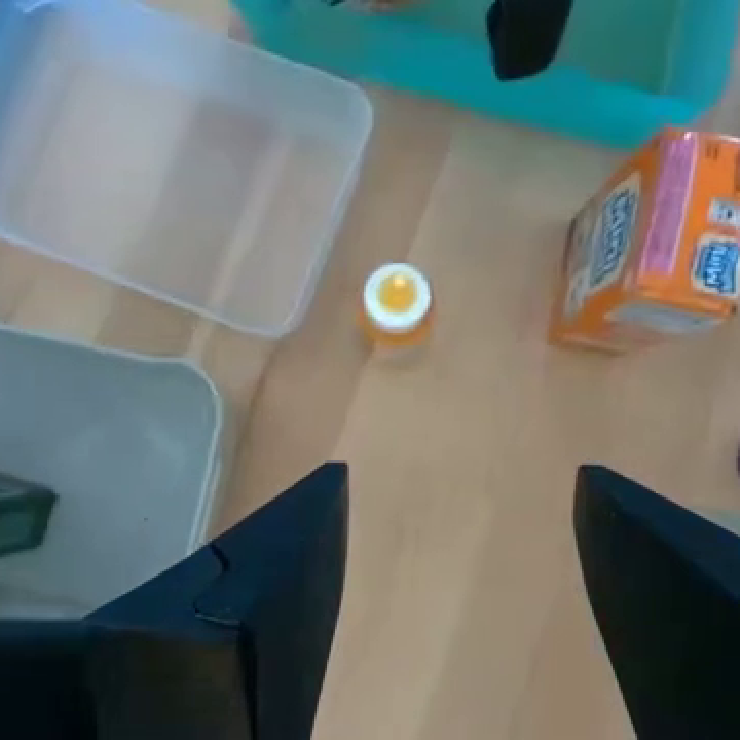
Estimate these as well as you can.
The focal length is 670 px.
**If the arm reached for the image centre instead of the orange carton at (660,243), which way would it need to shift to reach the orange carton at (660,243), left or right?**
right

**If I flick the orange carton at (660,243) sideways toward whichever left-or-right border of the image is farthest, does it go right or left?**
left

